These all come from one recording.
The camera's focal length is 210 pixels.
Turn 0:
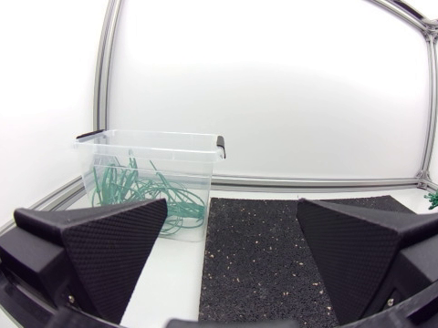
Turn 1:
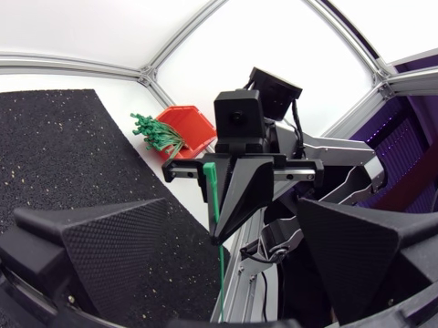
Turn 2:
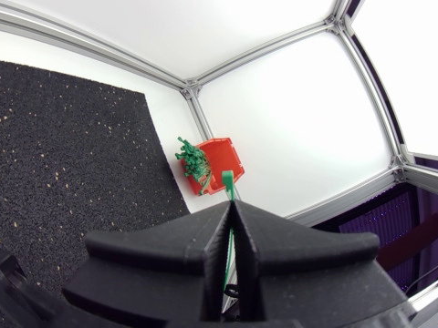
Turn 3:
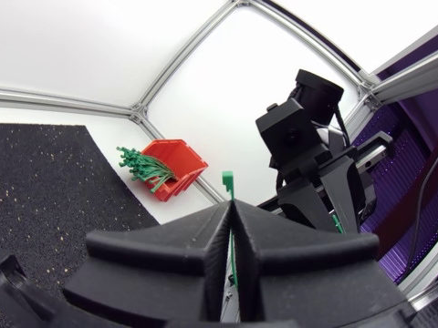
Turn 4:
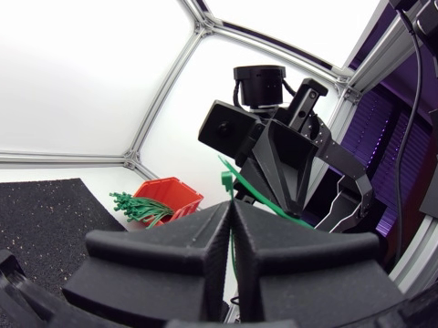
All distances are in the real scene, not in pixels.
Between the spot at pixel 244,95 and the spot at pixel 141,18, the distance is 0.600 meters.
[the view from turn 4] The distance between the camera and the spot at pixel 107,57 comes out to 0.556 meters.
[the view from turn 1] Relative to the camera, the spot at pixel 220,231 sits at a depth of 0.129 meters.
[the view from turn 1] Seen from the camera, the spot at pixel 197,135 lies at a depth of 0.723 meters.
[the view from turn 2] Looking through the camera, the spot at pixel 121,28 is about 0.384 meters away.
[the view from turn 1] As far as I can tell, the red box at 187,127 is 0.721 meters from the camera.
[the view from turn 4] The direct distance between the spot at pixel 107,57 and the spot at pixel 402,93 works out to 2.908 meters.
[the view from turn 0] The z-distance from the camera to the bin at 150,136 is 0.466 meters.
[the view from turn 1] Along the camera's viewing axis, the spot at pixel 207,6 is 0.670 meters out.
